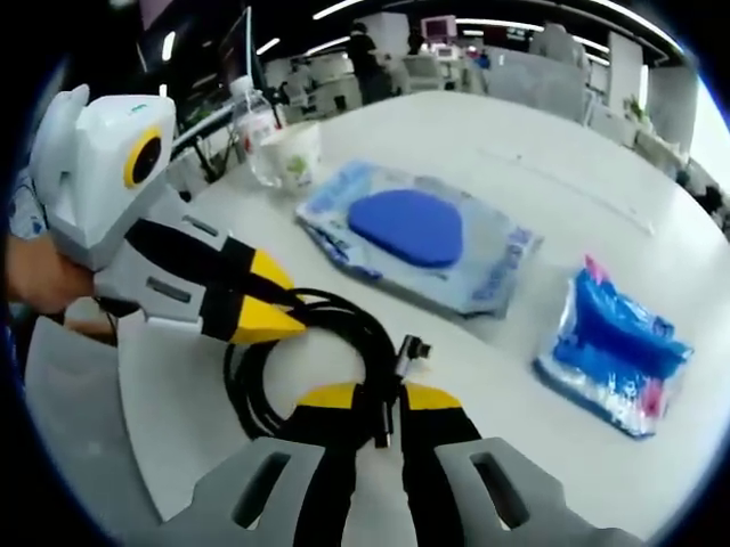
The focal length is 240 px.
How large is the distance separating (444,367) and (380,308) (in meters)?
0.058

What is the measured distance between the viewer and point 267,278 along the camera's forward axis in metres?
0.139

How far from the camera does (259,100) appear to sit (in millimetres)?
239

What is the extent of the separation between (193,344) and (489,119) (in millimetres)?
647

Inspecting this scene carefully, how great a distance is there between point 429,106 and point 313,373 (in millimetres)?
673

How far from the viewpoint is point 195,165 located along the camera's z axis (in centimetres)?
117.6

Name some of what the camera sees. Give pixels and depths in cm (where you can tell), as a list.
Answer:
- coiled black cable (299, 342)
- blue lid (416, 233): 18.6 cm
- small blue tissue pack (616, 342)
- clear plastic bottle (253, 125)

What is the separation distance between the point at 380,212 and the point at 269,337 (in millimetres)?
139

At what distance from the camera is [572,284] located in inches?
4.24

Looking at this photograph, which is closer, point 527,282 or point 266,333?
point 266,333

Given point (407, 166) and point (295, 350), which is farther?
point (407, 166)

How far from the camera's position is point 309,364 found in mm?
144

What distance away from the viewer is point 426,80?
2.054 metres

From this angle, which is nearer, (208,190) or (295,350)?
(295,350)

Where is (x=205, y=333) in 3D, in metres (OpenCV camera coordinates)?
(-0.085, 0.028, 0.097)

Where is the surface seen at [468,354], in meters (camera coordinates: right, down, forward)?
(0.055, 0.047, 0.132)

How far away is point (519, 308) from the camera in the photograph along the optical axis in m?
0.144

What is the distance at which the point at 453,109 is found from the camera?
0.486m
